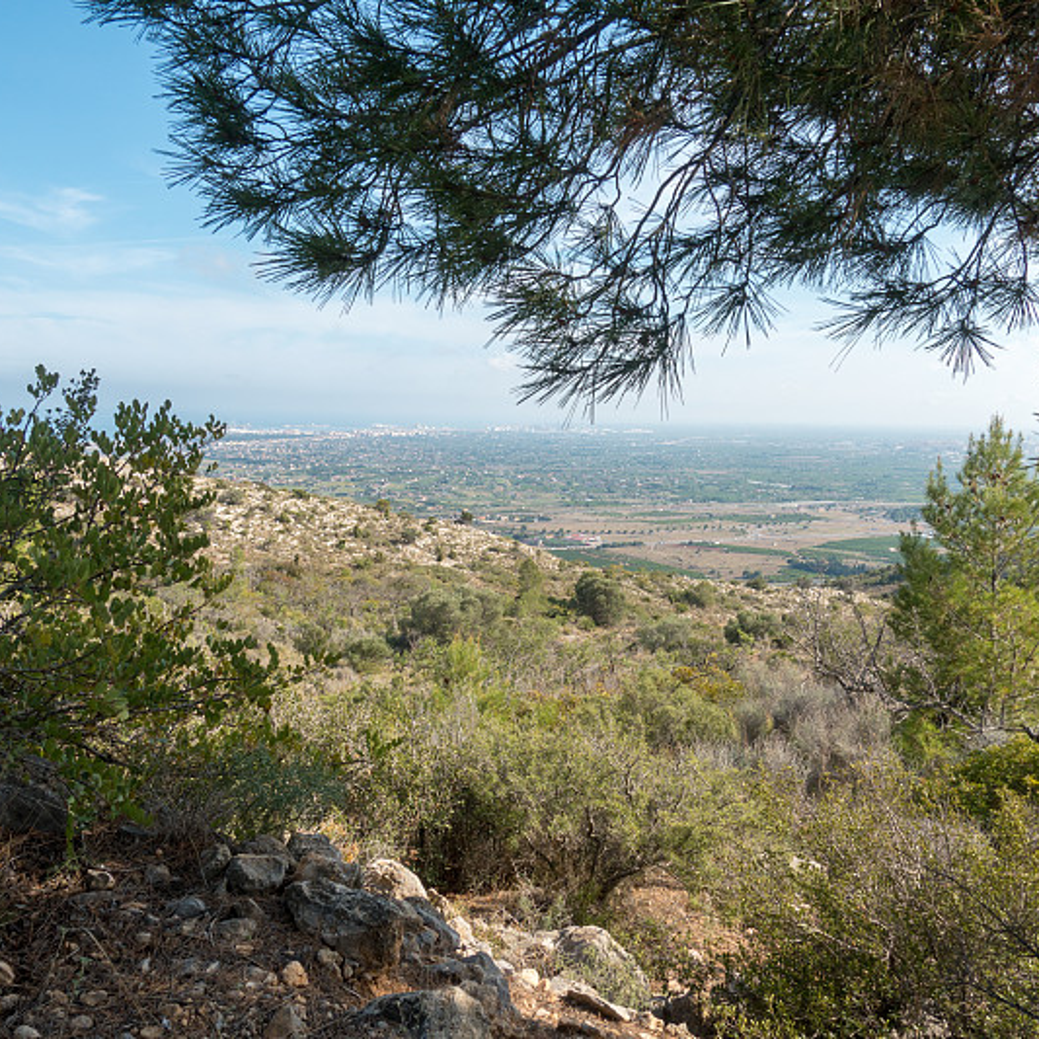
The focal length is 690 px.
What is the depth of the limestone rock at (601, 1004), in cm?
282.0
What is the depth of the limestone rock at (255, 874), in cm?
251.0
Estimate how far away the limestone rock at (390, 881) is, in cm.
324.4
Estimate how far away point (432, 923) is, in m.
2.648
